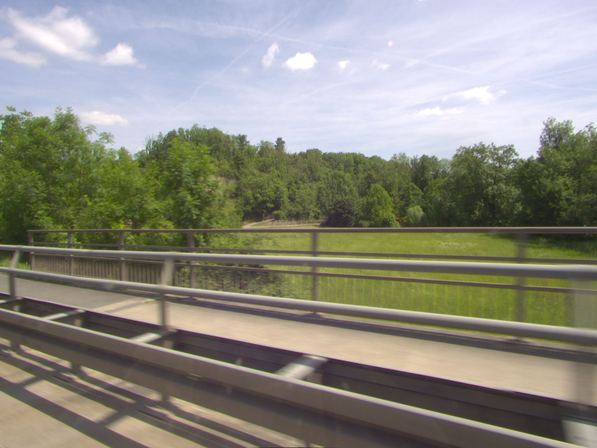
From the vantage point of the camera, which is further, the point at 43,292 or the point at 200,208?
the point at 200,208

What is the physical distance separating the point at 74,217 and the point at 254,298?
8294 millimetres

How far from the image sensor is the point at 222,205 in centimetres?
1237

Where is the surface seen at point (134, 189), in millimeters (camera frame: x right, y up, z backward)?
(-5987, 1220, -13333)

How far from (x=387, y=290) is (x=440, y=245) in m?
33.4

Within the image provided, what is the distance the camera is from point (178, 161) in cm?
1106

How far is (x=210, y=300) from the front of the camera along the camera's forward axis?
32.6 ft

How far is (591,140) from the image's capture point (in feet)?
178

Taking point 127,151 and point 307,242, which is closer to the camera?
point 127,151

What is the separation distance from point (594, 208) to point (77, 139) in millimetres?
65727

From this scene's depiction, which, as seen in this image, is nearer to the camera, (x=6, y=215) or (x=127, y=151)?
(x=127, y=151)

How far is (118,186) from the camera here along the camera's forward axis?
1379cm

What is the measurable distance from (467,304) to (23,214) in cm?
2366

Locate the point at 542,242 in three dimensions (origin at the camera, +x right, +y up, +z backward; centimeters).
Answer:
(4181, -304, -6341)

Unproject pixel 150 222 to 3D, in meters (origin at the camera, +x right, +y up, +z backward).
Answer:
(-5.46, 0.04, -13.46)

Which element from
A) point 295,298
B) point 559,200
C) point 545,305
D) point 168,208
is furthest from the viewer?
point 559,200

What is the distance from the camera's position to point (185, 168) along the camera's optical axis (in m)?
11.1

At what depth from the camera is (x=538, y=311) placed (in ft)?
65.1

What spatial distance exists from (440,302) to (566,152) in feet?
207

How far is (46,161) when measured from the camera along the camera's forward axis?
1389 cm

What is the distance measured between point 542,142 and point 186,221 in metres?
83.8

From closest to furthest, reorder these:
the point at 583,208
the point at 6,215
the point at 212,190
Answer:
the point at 212,190 < the point at 6,215 < the point at 583,208

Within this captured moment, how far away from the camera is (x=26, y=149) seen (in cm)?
1418
